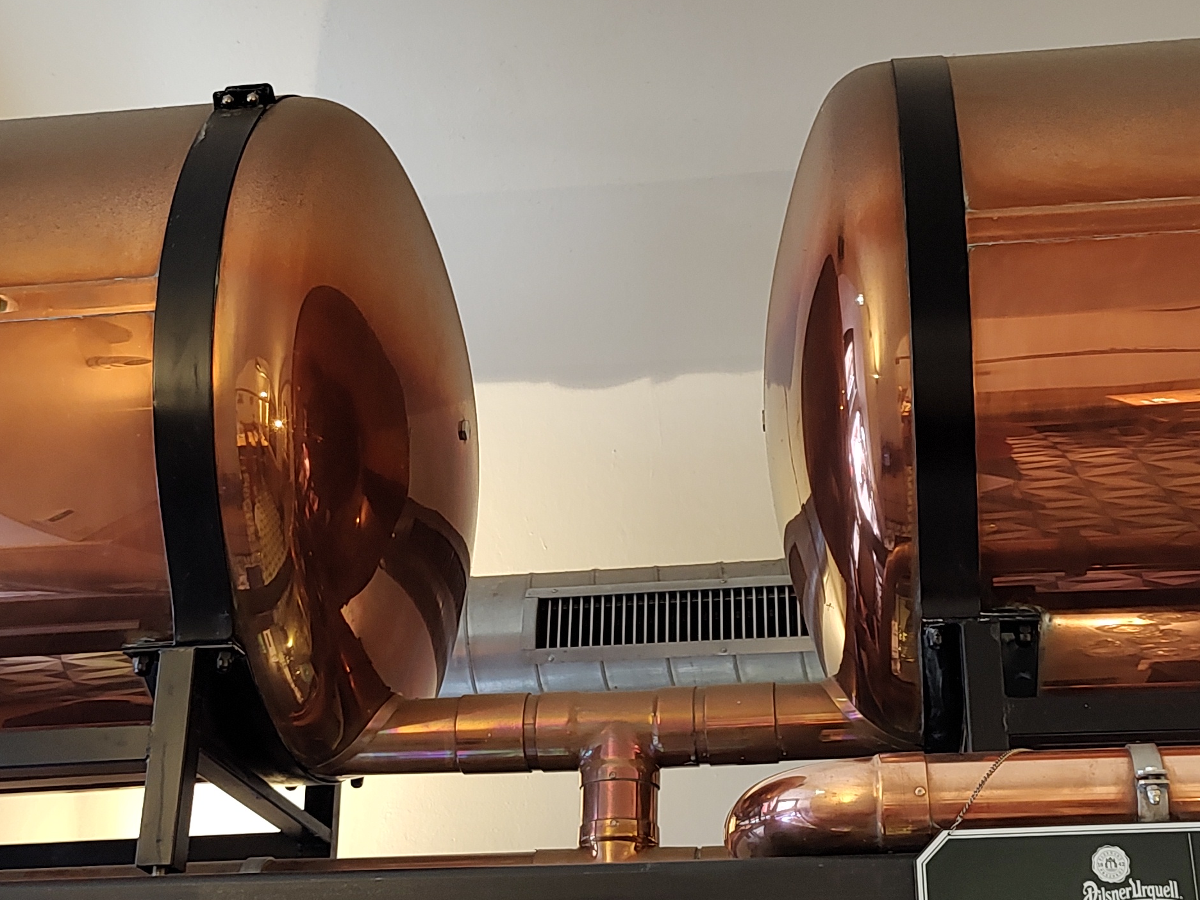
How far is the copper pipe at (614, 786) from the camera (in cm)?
194.2
